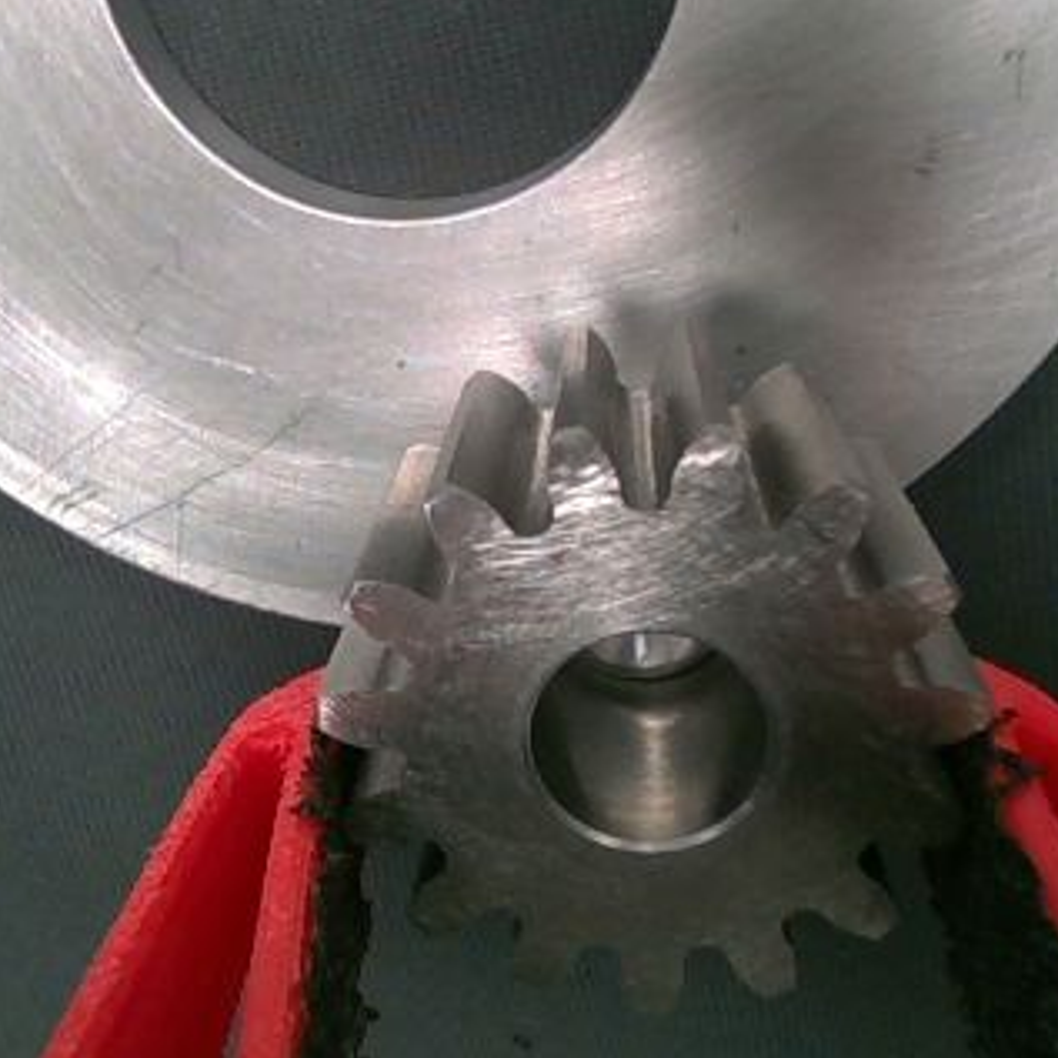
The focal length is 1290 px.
1. Please report the distance between the lens and the planetary gear. Measure in centimeters. No need to be exact.
9cm
2. How broad is the planetary gear, in centimeters? No need to be exact.
4cm
